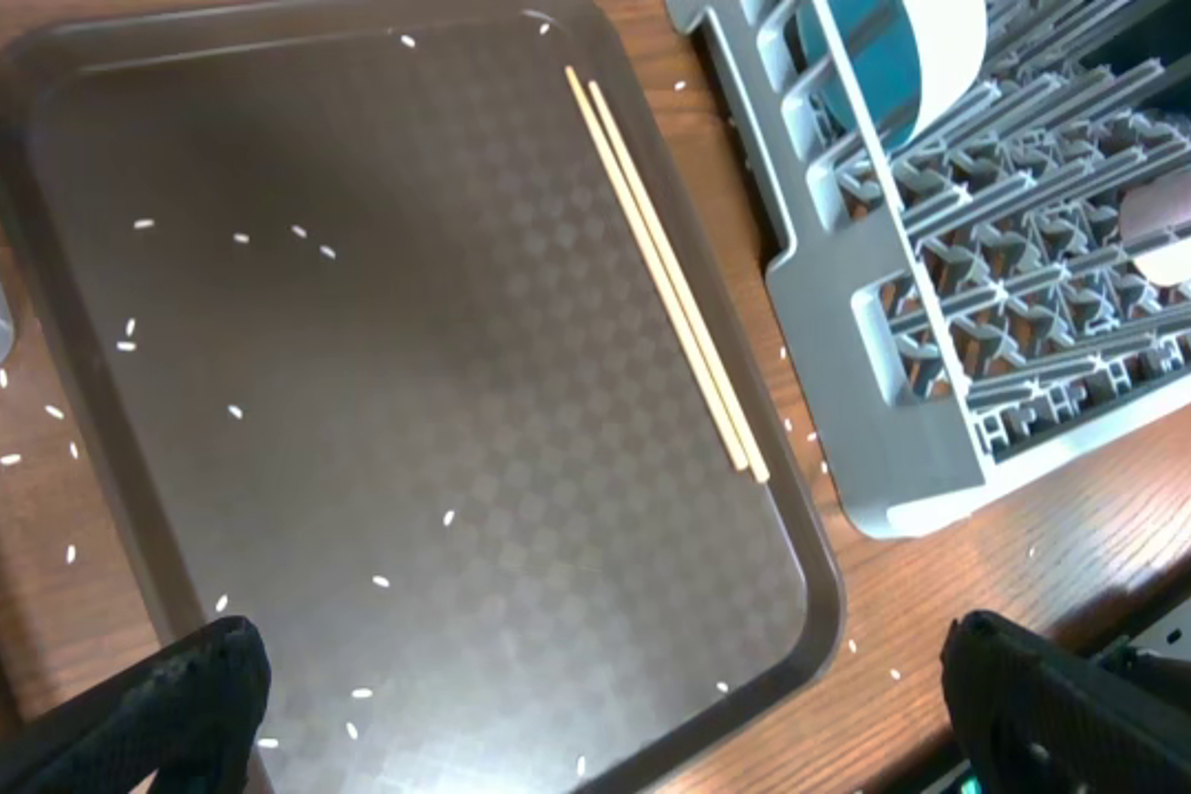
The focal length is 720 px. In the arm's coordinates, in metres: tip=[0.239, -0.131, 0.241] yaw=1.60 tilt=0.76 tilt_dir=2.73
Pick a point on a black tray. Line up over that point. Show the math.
Black tray: at (453, 373)
Spot straight below the gripper: (398, 583)
Error right in the image ≈ 0.019 m
Error up in the image ≈ 0.097 m
Image right, in the arm's axes = (cos(yaw), sin(yaw)) = (cos(1.60), sin(1.60)) = (-0.029, 1.000)
Image up, in the arm's axes = (-sin(yaw), cos(yaw)) = (-1.000, -0.029)
Move = error right × image right + error up × image up = 0.019 × (-0.029, 1.000) + 0.097 × (-1.000, -0.029) = (-0.098, 0.016) m
Target = tip + move = (0.239, -0.131) + (-0.098, 0.016) = (0.141, -0.115) m
Distance to move = √((-0.098)² + 0.016²) = 0.099 m
Lined up already (within 0.02 m)? 0.099 ≥ 0.02, so no
